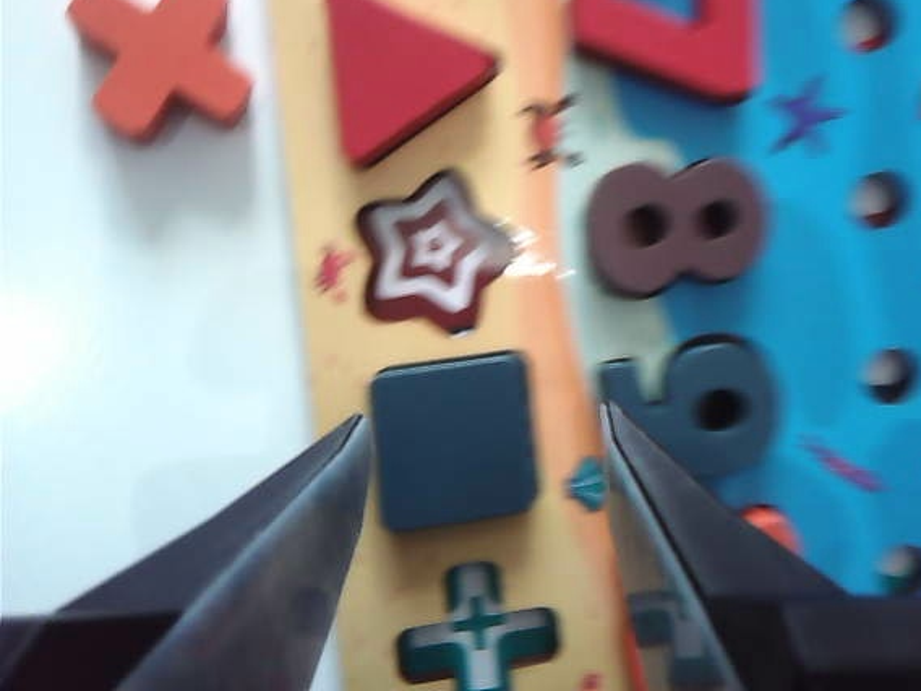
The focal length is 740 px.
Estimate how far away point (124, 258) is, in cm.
15.9
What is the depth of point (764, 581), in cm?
6.6
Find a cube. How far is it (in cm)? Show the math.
Pixel: (454, 438)
Edges: (442, 361), (465, 523)
Size in pixels = sqrt((465 - 442)^2 + (523 - 361)^2) = 164 px
True size ≈ 3.2 cm
Distance from the camera = focal length * true size / size in pixels = 740 * 3.2 / 164 = 14.4 cm
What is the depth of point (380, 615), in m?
0.157
